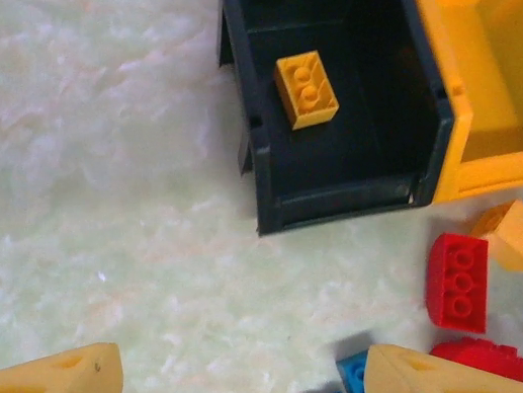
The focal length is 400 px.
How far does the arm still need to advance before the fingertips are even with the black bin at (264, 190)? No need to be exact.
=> Estimated 0.14 m.
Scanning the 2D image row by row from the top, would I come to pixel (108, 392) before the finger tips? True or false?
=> False.
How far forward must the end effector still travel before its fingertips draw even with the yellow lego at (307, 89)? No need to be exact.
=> 0.23 m forward.
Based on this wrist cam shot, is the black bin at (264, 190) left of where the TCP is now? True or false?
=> False.
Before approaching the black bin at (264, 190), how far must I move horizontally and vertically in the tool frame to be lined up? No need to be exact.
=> You'd move 0.01 m right and 0.03 m down.
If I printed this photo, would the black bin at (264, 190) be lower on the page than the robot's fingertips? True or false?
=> False.
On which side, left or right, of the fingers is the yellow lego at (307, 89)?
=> My answer: right.
